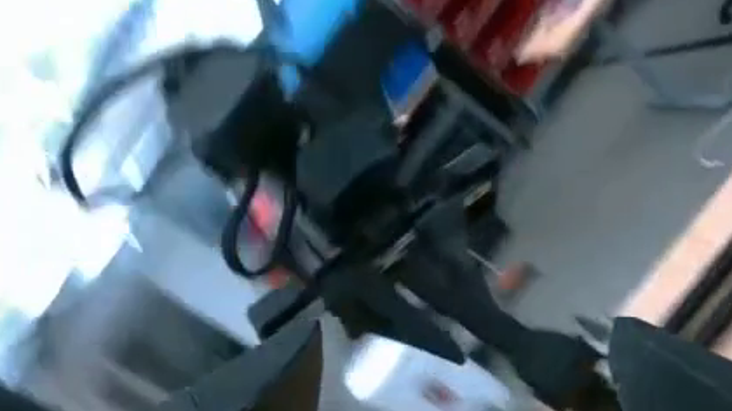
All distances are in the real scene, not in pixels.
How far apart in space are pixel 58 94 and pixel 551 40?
3154mm

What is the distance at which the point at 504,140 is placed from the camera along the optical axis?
4437mm

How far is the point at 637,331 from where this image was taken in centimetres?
9.2

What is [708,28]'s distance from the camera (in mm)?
2972

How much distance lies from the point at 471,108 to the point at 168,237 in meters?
2.84

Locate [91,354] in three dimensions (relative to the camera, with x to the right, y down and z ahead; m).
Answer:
(-2.266, 1.243, 4.758)

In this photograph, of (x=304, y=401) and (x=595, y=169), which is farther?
(x=595, y=169)

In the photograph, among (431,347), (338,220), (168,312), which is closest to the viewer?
(431,347)

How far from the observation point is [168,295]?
5.17 metres

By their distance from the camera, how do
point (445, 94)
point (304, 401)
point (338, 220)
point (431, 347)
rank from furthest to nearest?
point (445, 94) → point (338, 220) → point (431, 347) → point (304, 401)

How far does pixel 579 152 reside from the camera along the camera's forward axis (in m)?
3.47

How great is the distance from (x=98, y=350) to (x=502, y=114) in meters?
3.85

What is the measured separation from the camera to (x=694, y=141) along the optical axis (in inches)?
95.71

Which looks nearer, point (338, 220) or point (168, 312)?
point (338, 220)

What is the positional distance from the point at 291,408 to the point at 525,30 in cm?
455.9

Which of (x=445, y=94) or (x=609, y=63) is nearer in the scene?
(x=609, y=63)

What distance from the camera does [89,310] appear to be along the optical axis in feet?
15.78

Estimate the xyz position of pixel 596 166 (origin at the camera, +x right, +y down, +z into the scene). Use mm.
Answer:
(1318, -222, 3130)

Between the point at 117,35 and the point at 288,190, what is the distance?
3901mm

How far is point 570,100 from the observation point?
4.17 m

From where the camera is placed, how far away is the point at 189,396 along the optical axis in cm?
7.3

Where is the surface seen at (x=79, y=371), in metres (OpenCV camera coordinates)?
(-2.342, 1.372, 4.702)

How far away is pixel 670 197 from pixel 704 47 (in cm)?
108.7
